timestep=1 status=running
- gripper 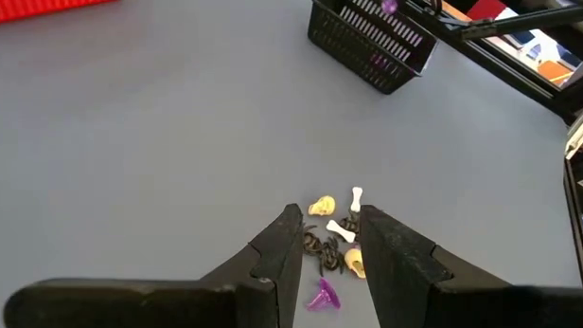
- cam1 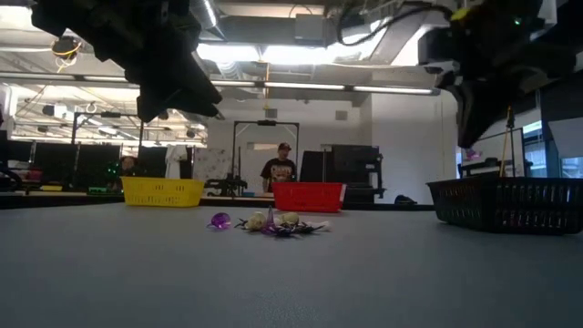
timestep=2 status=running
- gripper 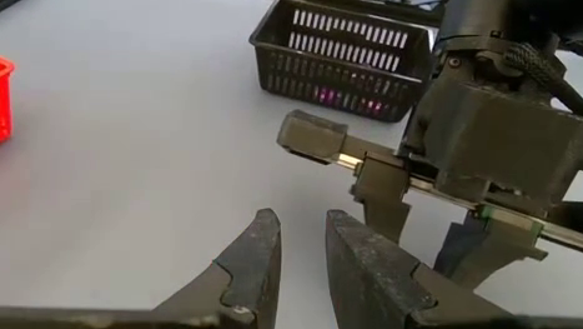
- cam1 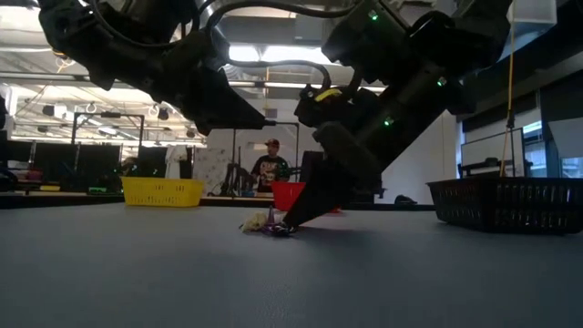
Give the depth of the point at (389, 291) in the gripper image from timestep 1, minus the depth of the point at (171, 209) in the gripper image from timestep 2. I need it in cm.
-18.1
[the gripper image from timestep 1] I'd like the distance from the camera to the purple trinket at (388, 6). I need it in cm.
39.7
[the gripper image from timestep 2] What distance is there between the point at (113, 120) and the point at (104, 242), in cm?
11.7
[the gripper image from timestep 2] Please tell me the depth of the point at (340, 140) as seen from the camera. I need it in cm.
20.4
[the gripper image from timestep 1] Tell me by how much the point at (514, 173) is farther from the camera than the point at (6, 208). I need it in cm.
20.8
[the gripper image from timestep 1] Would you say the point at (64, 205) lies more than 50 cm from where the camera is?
no
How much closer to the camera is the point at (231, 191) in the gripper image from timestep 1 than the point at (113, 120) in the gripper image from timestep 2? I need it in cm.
6.6
